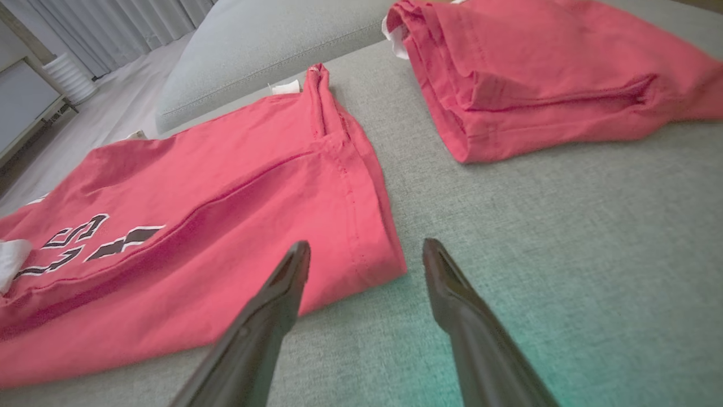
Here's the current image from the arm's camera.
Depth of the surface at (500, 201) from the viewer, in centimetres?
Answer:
13.9 cm
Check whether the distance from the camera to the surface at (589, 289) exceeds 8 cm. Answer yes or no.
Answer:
Yes
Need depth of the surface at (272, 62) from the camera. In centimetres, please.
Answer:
49.7 cm
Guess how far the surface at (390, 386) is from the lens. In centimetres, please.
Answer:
10.9 cm
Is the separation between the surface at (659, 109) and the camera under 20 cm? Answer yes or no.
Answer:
Yes
